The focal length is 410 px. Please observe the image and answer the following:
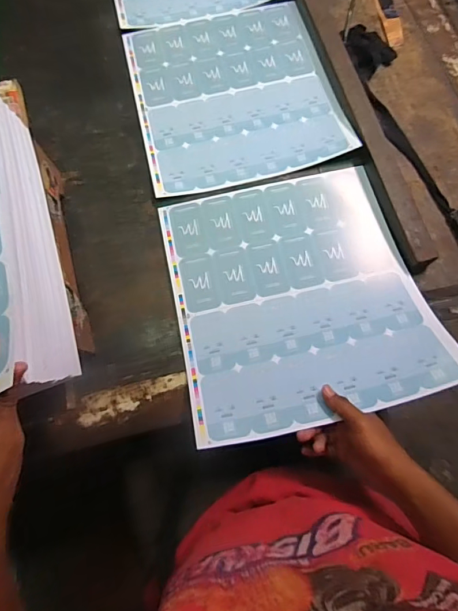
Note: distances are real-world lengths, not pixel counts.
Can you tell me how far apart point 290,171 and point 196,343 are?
0.337 m

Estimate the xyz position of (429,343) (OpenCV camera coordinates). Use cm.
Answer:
(27.2, 4.9, 57.0)

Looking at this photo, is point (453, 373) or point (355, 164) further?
point (355, 164)

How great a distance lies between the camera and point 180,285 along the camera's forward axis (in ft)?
2.124

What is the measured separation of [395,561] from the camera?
14.13 inches

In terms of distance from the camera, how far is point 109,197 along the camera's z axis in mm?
693

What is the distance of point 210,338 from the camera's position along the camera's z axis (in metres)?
0.616

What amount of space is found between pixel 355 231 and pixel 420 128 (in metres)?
0.243

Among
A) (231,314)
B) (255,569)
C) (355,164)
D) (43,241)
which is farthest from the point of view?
(355,164)

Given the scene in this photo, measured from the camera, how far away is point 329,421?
0.535 meters

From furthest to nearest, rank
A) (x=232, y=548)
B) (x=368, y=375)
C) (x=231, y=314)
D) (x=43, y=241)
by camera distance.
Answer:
(x=231, y=314) → (x=368, y=375) → (x=43, y=241) → (x=232, y=548)

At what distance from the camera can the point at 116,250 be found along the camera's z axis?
668 mm

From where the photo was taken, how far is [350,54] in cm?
72.8

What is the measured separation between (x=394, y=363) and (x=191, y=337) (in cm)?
28.4

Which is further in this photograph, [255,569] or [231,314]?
[231,314]

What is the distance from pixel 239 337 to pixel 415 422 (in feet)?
3.473

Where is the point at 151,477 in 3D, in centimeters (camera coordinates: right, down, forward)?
(-11.8, 25.9, 65.5)

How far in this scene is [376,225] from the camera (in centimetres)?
66.9

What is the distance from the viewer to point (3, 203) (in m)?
0.411

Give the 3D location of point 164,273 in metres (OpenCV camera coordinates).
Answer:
(-0.103, -0.053, 0.654)

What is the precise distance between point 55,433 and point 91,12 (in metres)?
0.800

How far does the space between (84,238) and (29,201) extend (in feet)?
0.608
